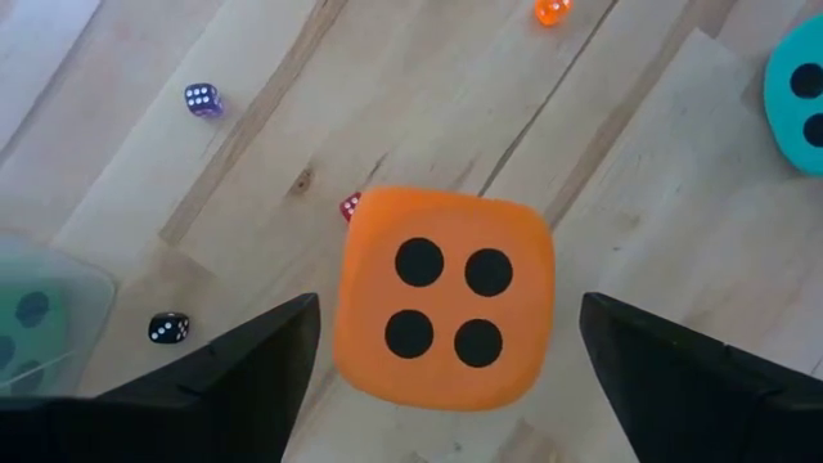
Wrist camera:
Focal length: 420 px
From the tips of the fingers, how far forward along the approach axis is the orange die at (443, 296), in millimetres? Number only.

34

